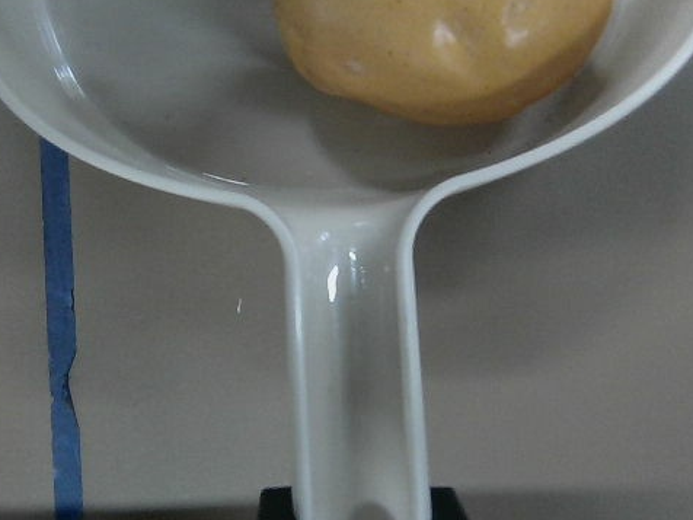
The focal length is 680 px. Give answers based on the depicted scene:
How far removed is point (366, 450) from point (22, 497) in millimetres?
149

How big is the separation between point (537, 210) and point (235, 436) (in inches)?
5.03

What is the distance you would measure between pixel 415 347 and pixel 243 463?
4.22 inches

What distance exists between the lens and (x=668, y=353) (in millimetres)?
228

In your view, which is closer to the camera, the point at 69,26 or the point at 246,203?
the point at 246,203

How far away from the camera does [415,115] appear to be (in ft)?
0.696

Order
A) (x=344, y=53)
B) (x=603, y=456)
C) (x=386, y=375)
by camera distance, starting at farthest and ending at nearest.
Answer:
(x=603, y=456)
(x=344, y=53)
(x=386, y=375)

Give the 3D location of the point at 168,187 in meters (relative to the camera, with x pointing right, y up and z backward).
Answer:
(-0.043, 0.018, -0.162)

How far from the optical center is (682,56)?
174mm

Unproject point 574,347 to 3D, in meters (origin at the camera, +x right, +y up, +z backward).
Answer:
(0.075, -0.029, -0.228)

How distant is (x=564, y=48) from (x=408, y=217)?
0.251 ft

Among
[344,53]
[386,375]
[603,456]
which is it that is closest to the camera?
[386,375]

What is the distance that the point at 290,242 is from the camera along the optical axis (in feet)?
0.501

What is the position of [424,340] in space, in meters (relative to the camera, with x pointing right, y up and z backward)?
(0.026, -0.027, -0.230)

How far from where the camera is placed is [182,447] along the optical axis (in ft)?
0.751

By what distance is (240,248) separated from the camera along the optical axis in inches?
9.15

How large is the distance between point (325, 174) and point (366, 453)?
106 millimetres

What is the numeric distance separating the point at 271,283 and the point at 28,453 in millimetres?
105

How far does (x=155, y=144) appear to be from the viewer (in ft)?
0.742

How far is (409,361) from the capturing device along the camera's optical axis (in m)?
0.147

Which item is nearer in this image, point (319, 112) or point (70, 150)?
point (70, 150)

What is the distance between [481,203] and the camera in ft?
0.760

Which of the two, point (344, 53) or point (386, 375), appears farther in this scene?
point (344, 53)
